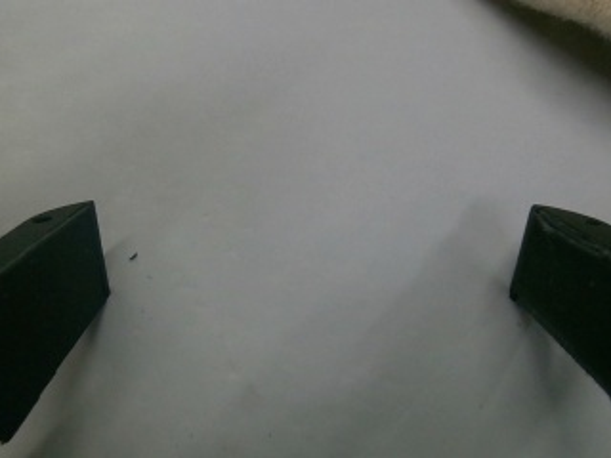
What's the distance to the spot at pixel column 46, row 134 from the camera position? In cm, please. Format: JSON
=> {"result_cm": 10.7}
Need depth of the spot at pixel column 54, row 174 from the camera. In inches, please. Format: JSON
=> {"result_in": 4.0}
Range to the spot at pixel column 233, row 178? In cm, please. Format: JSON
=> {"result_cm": 10.6}
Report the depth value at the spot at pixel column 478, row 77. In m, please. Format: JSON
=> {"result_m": 0.127}
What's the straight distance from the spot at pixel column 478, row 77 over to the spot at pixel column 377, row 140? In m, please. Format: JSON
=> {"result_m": 0.041}
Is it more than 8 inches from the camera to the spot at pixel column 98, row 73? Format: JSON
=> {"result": false}
